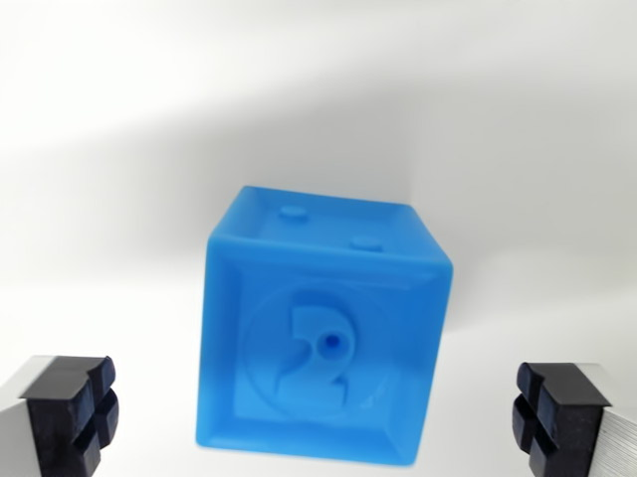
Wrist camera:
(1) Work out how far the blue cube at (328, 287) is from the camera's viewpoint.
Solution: 112 mm, roughly.
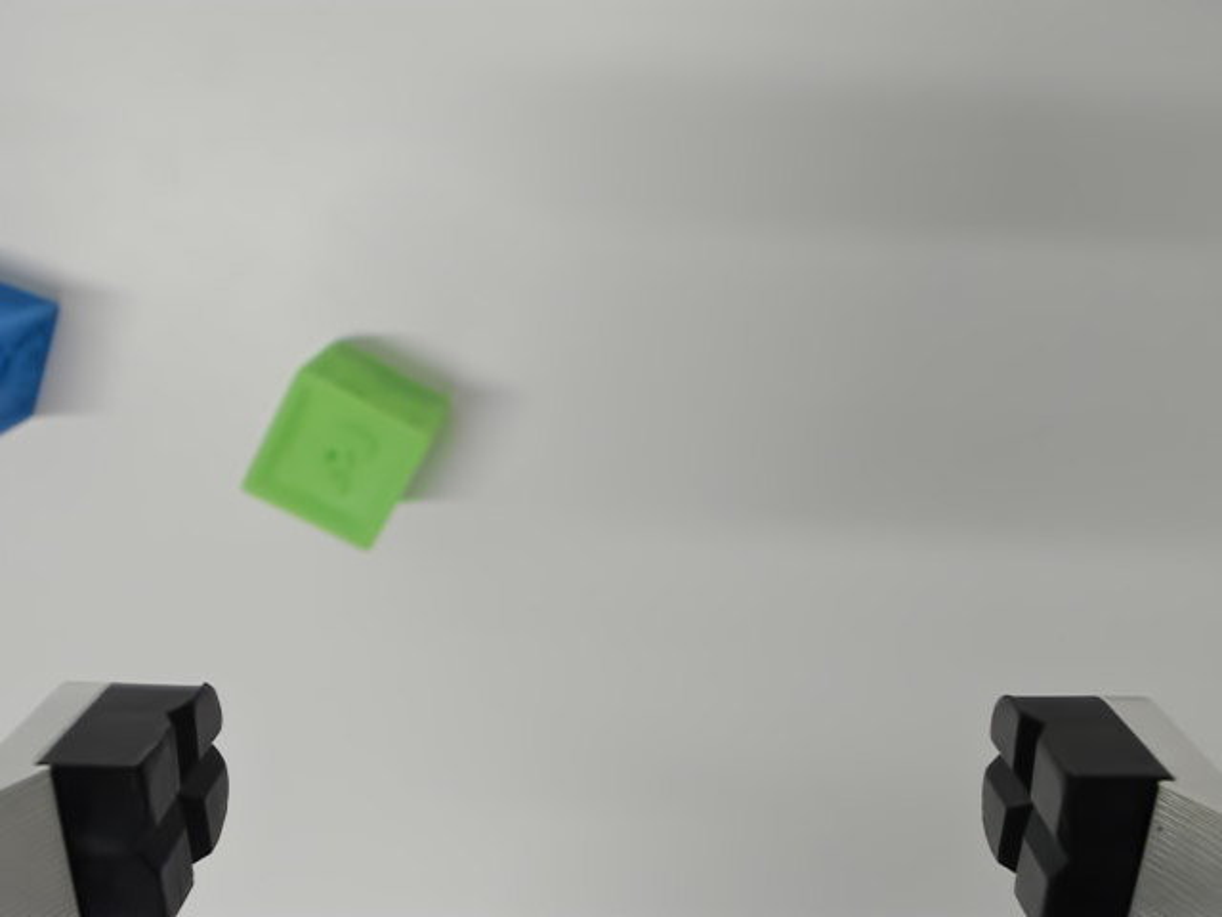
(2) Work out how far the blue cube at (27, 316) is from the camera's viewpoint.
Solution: 378 mm, roughly.
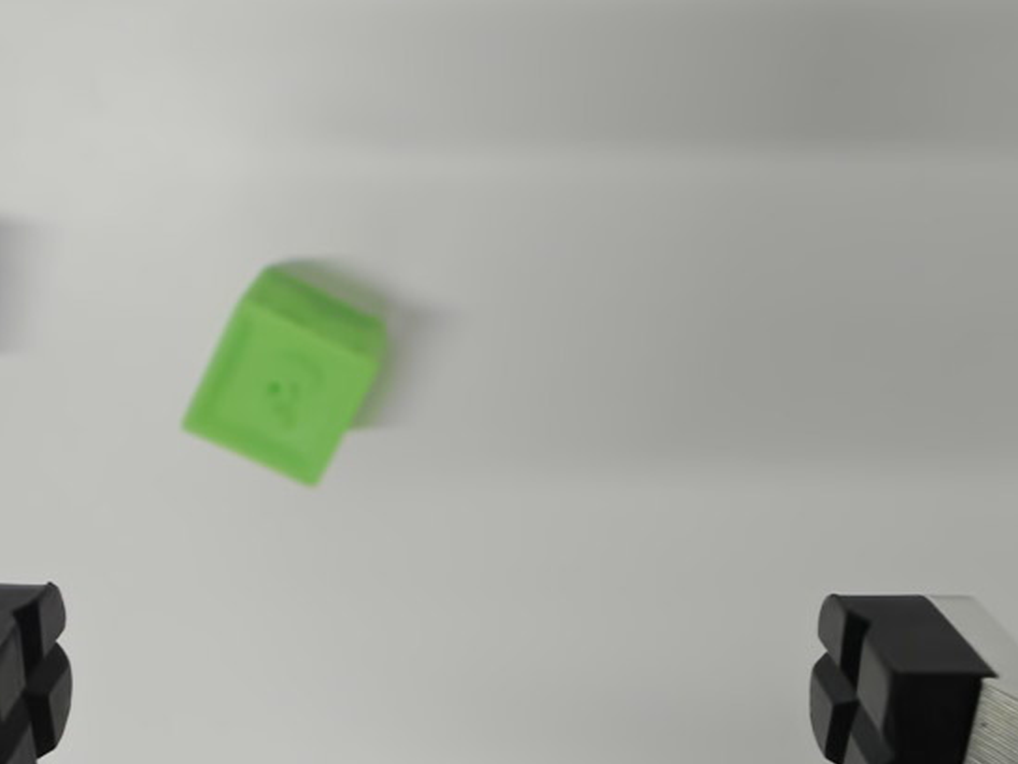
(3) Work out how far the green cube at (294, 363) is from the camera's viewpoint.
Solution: 337 mm, roughly.
